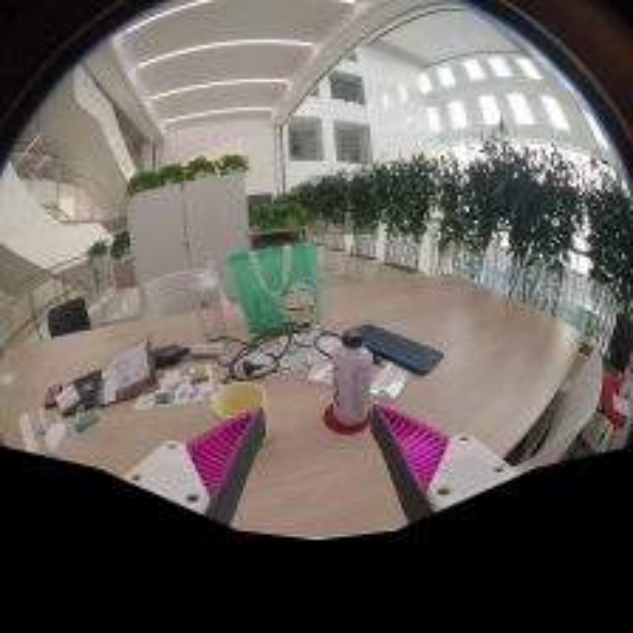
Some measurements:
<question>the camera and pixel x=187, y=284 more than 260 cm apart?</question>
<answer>nope</answer>
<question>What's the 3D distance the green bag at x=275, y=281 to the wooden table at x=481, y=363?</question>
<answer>63.1 cm</answer>
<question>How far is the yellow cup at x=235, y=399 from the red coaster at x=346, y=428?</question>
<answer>20.1 cm</answer>
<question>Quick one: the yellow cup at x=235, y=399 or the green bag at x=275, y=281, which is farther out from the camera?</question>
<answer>the green bag</answer>
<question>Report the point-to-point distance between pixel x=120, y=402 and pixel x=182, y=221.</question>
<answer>268.1 cm</answer>
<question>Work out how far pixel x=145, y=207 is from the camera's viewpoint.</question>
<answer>218.0 cm</answer>
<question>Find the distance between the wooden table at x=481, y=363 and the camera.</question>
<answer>53.9 cm</answer>
